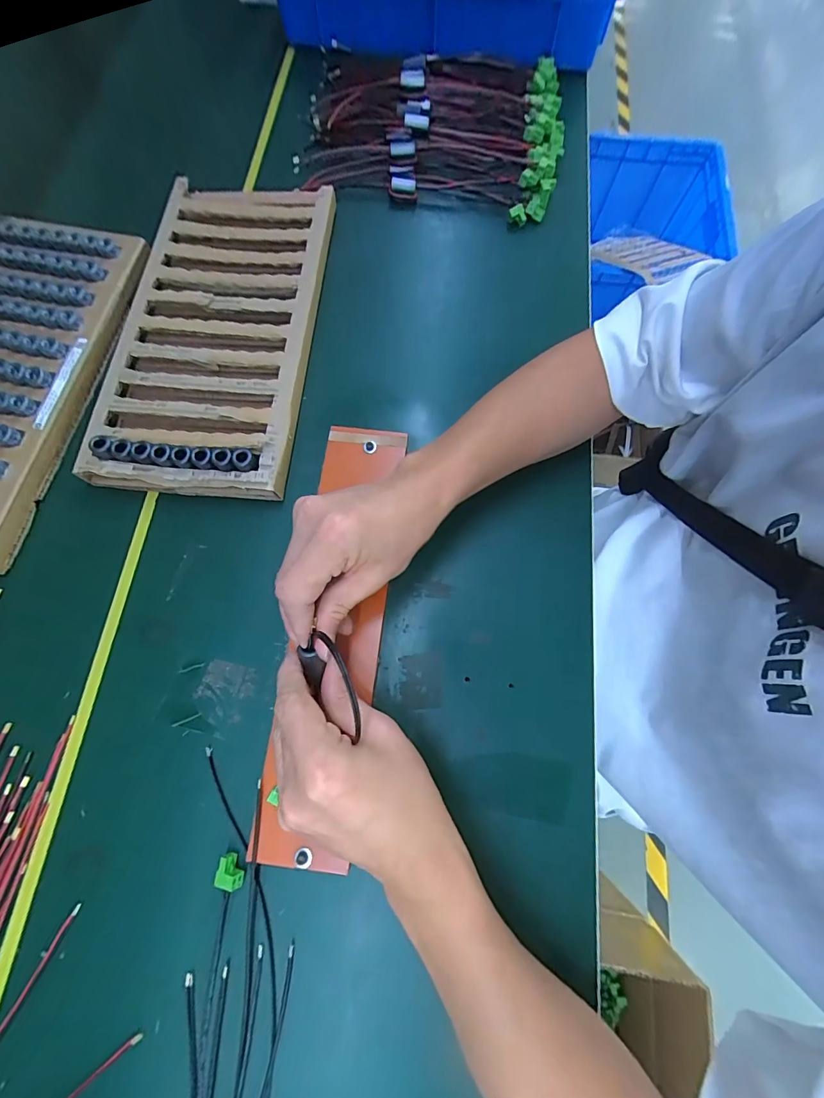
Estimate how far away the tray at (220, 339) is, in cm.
39.8
